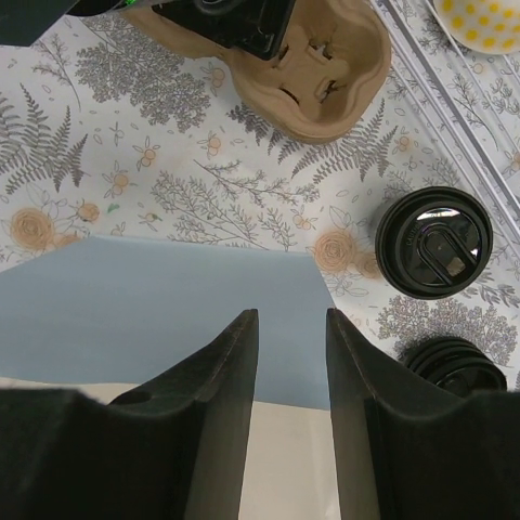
From the camera's view, if the gripper moved a little leftward, would the space between it and the yellow dotted cup get smaller or larger?
larger

Turn this picture through a full turn: is the yellow dotted cup then on the left or right of it?
right

